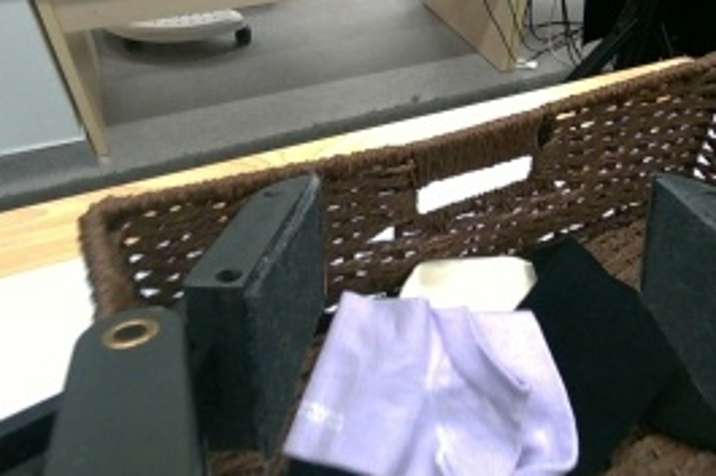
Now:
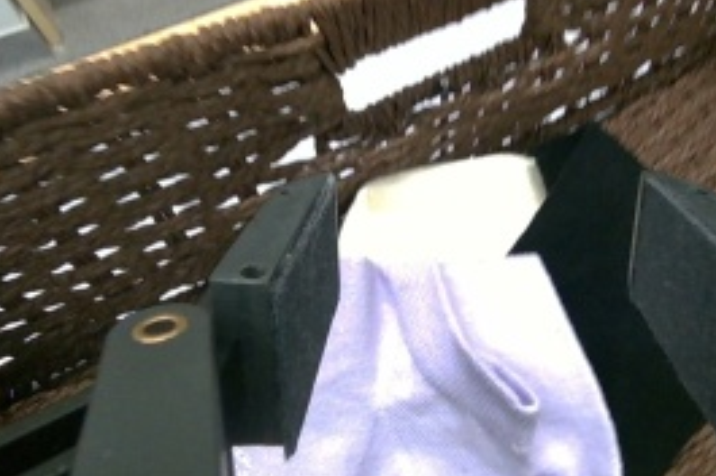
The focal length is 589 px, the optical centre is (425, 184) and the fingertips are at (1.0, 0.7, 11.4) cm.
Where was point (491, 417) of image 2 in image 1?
[500, 396]
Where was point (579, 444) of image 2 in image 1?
[552, 429]
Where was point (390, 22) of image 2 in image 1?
[452, 162]
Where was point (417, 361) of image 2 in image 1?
[454, 363]
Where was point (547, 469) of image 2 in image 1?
[531, 443]
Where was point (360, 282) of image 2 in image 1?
[422, 312]
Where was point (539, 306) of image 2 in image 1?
[531, 338]
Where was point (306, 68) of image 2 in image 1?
[401, 183]
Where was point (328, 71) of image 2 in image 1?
[413, 186]
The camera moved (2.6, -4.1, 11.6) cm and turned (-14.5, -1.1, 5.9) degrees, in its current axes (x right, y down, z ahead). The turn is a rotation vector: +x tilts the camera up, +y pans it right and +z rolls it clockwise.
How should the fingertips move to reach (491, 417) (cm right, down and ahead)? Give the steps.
Same point in image 1: (500, 396)
Lens distortion: small
With the camera's turn undone = (500, 396) rotated by (14.5, 1.1, -5.9) degrees = (520, 230)
Shift in y = 230 - 417 = -187 px
Pixels from centre = 230 - 184 = 46 px
Depth = (focal length * move down - pixels from centre * move ahead) / shift = (589 * (-4.1) - 46 * 11.6) / (-187) = (-2414.9 - 533.6) / (-187) = -2948.5 / (-187) = 15.8 cm
Right of the camera = (x - centre x) * depth / focal length = (491 - 425) * 15.8 / 589 = 1.8 cm
Down from the camera = (y - centre y) * depth / focal length = (417 - 184) * 15.8 / 589 = 6.3 cm
Offset = (right, down, depth) - fingertips = (1.8, 6.3, 15.8) - (1.0, 0.7, 11.4) = (0.8, 5.6, 4.4) cm
Would closing now pinch that exact spot? no
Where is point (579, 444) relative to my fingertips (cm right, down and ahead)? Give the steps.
Same point in image 1: (552, 429)
Lens distortion: small
With the camera's turn undone = (552, 429) rotated by (14.5, 1.1, -5.9) degrees = (571, 255)
Shift in y = 255 - 444 = -189 px
Pixels from centre = 255 - 184 = 71 px
Depth = (focal length * move down - pixels from centre * move ahead) / shift = (589 * (-4.1) - 71 * 11.6) / (-189) = (-2414.9 - 823.6) / (-189) = -3238.5 / (-189) = 17.1 cm
Right of the camera = (x - centre x) * depth / focal length = (579 - 425) * 17.1 / 589 = 4.5 cm
Down from the camera = (y - centre y) * depth / focal length = (444 - 184) * 17.1 / 589 = 7.5 cm
Offset = (right, down, depth) - fingertips = (4.5, 7.5, 17.1) - (1.0, 0.7, 11.4) = (3.5, 6.8, 5.7) cm
Would closing now pinch that exact spot? no
